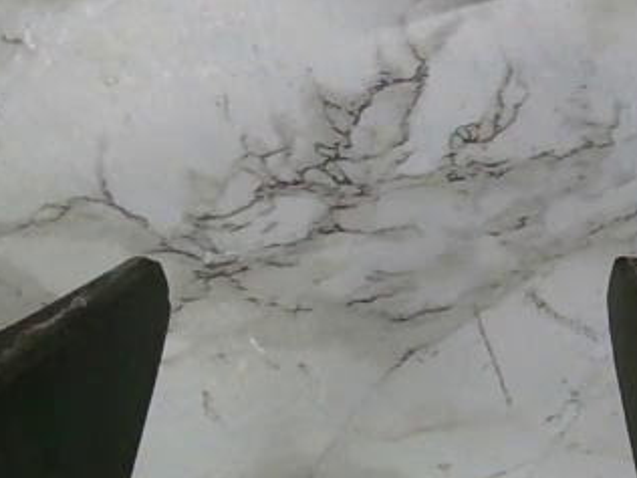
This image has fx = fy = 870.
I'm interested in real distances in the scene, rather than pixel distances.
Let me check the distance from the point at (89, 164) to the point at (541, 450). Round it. Around 15 cm
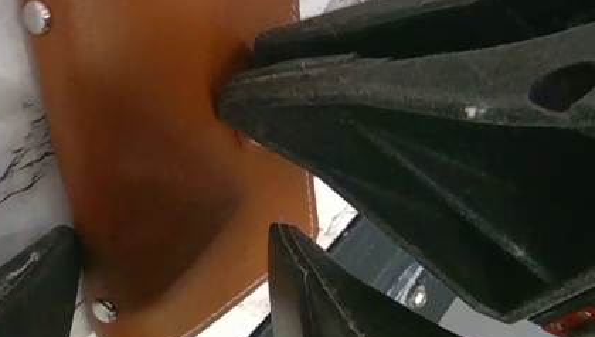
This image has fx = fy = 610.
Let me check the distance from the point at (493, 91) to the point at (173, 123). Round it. Around 7 cm
